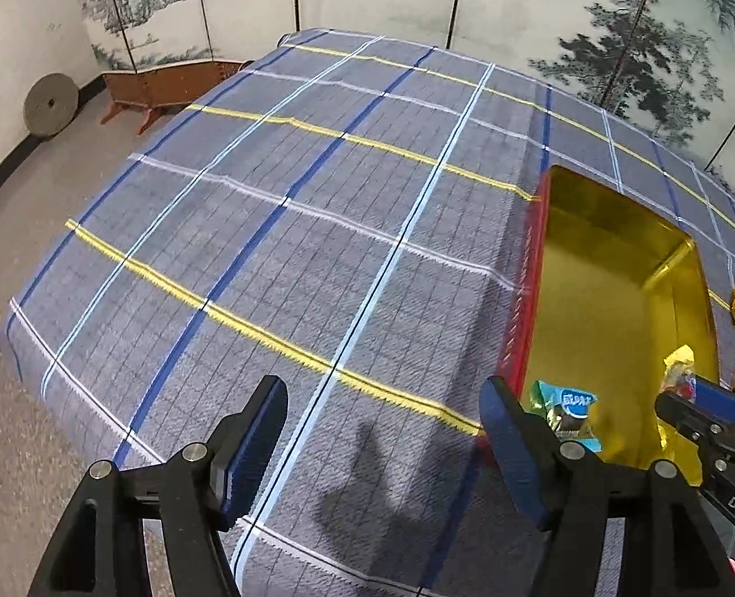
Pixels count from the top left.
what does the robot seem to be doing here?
it seems to be moving small wrapped snacks into or out of an open container.
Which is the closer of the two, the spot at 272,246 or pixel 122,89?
The spot at 272,246
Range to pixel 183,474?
0.066 m
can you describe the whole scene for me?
a table covered with a plaid cloth fills most of the view, with black gripper fingers along the bottom and right edges. an open container with a shiny gold inside sits on the right with small wrapped packets by the grippers. behind the table are a wall with painted trees, a low brown wooden piece and a round object on the floor.
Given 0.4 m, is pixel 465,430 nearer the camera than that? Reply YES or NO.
YES
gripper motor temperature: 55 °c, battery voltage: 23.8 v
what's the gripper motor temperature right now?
the gripper motor is at 55 °c.
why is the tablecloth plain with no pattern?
it isn't plain, it's plaid.
